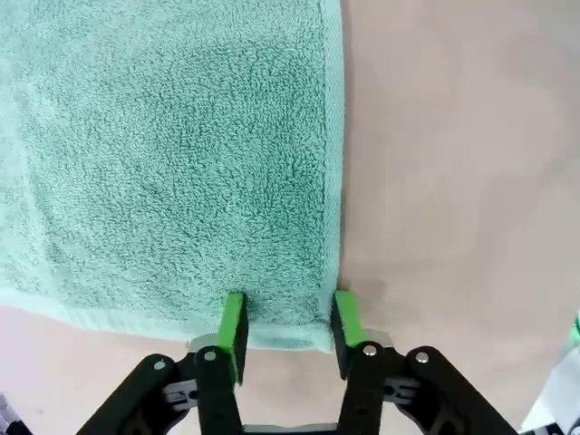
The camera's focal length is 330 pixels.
How far from the point at <149, 234> is the point at <320, 337>? (Unit: cm) Digits only.
Answer:
10.1
Where along the depth axis is the point at <549, 314>, counting from the camera? (Unit: cm) Digits only.
Answer:
14.3
Does the gap between the lens and the point at <227, 165> exceed 30 centimetres?
Answer:
Nope.
